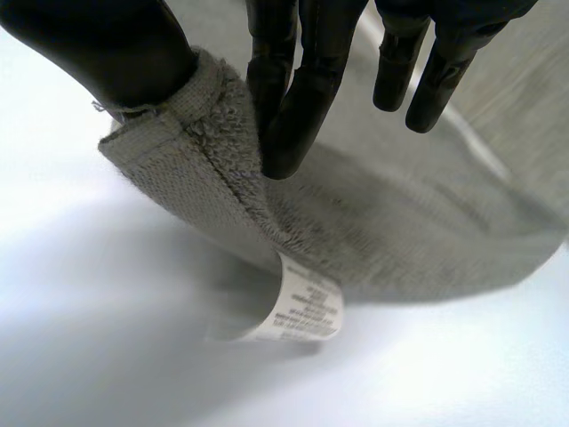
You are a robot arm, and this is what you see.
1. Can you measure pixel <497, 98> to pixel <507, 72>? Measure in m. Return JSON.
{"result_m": 0.040}
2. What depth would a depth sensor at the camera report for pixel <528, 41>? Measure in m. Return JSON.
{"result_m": 0.523}
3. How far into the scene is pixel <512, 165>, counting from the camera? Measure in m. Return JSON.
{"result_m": 0.536}
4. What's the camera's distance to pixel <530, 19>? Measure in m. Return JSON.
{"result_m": 0.522}
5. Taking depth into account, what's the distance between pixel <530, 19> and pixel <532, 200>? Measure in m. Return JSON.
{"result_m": 0.274}
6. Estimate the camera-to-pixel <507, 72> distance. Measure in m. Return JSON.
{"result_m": 0.544}
